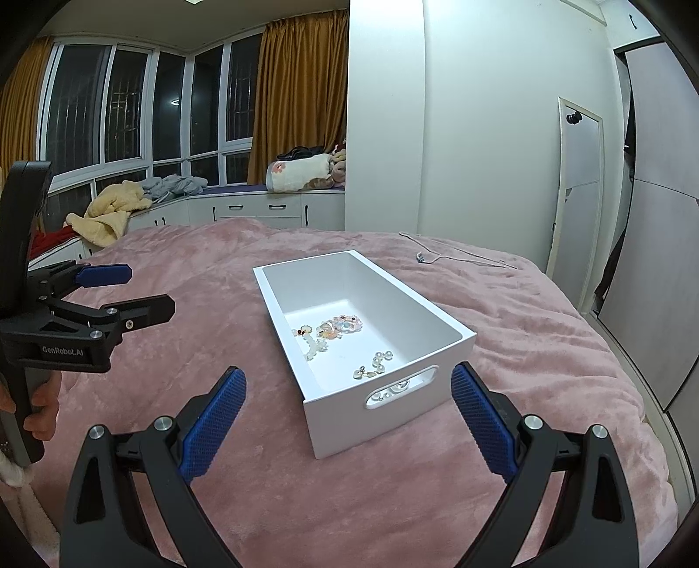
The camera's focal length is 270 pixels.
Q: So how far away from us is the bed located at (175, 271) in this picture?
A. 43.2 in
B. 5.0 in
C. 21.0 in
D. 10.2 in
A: C
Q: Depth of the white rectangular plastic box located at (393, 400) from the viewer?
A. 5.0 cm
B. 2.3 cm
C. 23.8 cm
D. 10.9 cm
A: C
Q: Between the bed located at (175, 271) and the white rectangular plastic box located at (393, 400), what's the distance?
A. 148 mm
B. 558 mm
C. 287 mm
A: B
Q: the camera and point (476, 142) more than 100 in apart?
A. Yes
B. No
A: B
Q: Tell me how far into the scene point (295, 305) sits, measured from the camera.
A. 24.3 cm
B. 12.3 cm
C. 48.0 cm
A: C
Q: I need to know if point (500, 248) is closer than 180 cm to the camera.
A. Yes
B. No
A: A
